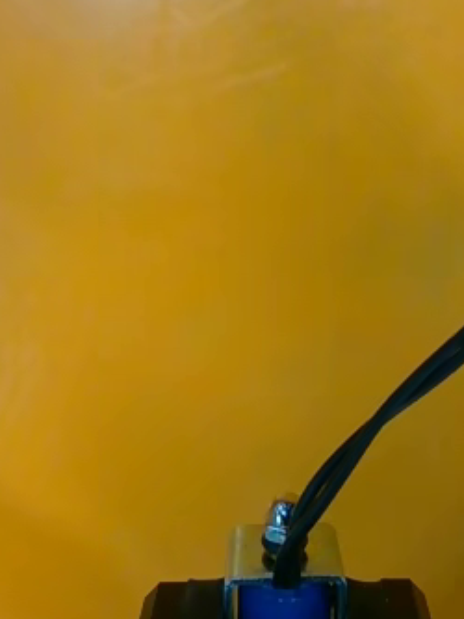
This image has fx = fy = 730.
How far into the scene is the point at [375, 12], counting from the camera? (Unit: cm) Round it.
16 cm
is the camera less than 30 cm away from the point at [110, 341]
yep
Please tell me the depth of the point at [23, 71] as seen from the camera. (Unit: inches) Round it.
7 in
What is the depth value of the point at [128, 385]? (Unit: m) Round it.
0.19 m
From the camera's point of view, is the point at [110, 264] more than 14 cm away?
yep
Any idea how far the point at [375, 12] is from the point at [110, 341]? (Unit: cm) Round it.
10 cm
